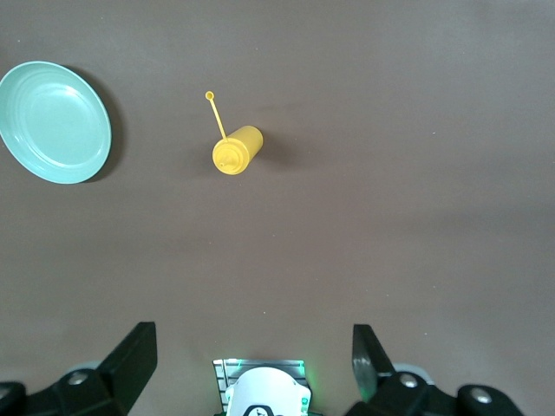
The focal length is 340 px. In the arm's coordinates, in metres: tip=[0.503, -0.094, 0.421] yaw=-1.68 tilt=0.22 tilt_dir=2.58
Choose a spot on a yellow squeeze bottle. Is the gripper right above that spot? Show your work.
Yellow squeeze bottle: at (234, 152)
Spot straight below the gripper: (295, 166)
Error right in the image: about -0.068 m
Error up in the image: about 0.046 m
Image right, in the arm's axes = (cos(yaw), sin(yaw)) = (cos(-1.68), sin(-1.68)) = (-0.109, -0.994)
Image up, in the arm's axes = (-sin(yaw), cos(yaw)) = (0.994, -0.109)
Move = error right * image right + error up * image up = -0.068 * (-0.109, -0.994) + 0.046 * (0.994, -0.109) = (0.053, 0.063) m
Goal = tip + move = (0.503, -0.094) + (0.053, 0.063) = (0.556, -0.031) m
Distance to move = sqrt(0.053^2 + 0.063^2) = 0.082 m
Lined up (within 0.02 m)? 0.082 >= 0.02, so no
